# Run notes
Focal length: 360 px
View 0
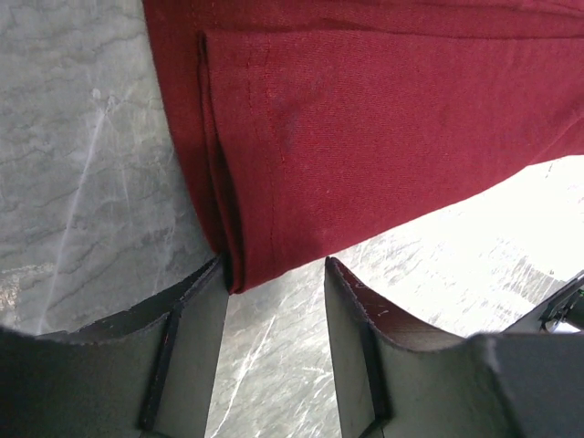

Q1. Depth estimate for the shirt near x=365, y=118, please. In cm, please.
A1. 15.8cm

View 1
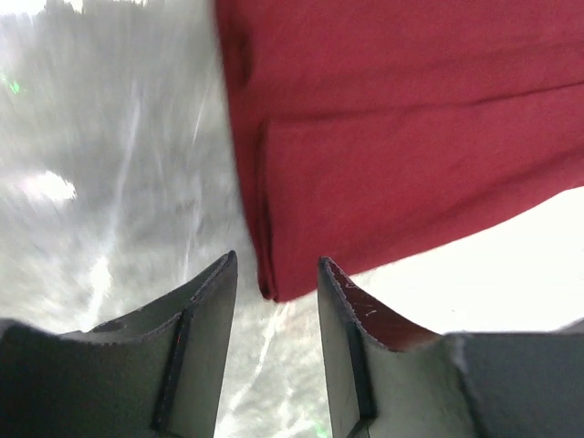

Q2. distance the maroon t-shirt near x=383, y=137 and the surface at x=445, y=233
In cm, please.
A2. 10.3cm

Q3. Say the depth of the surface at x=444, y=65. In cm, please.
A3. 19.1cm

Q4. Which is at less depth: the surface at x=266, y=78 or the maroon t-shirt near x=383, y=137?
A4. the surface at x=266, y=78

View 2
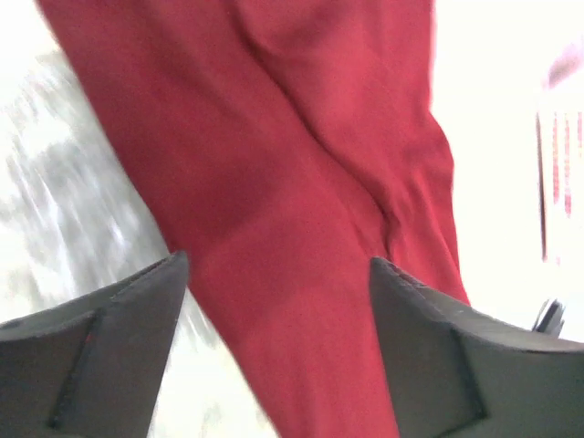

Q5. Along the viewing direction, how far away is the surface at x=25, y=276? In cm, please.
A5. 13.8cm

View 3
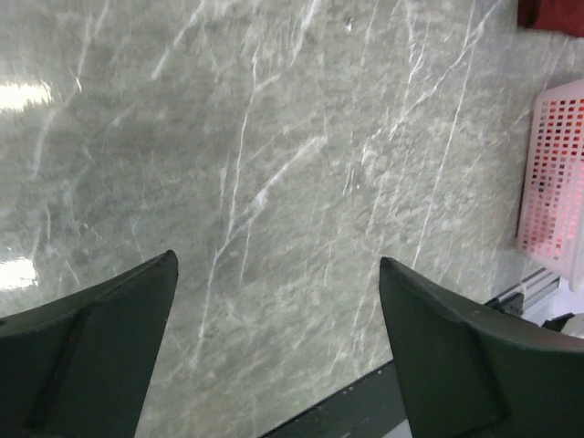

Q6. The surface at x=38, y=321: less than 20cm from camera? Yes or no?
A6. yes

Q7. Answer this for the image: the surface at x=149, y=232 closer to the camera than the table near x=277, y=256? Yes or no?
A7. yes

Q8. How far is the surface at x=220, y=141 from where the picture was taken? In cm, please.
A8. 29.4cm

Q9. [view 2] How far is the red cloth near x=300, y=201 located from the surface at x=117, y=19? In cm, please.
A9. 12.8cm

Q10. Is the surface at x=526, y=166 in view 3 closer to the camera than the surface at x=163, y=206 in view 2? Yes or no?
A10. no

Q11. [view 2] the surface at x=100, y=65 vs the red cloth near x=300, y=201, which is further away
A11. the red cloth near x=300, y=201

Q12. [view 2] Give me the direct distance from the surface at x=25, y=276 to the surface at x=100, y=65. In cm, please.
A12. 8.8cm

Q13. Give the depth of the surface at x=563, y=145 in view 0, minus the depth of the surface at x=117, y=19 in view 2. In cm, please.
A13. 13.7cm

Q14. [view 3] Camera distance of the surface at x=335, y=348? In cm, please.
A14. 42.6cm

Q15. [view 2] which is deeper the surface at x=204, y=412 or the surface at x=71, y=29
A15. the surface at x=204, y=412

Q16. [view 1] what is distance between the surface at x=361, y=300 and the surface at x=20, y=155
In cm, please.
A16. 13.2cm

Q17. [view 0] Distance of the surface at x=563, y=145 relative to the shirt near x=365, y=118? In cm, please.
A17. 21.9cm

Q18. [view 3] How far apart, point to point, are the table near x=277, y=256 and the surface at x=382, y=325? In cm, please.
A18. 20.7cm

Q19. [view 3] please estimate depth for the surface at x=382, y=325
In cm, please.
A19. 47.0cm

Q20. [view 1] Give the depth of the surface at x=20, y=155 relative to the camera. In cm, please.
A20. 13.0cm

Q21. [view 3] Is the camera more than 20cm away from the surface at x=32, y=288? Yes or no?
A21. yes

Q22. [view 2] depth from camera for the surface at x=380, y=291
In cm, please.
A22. 13.2cm

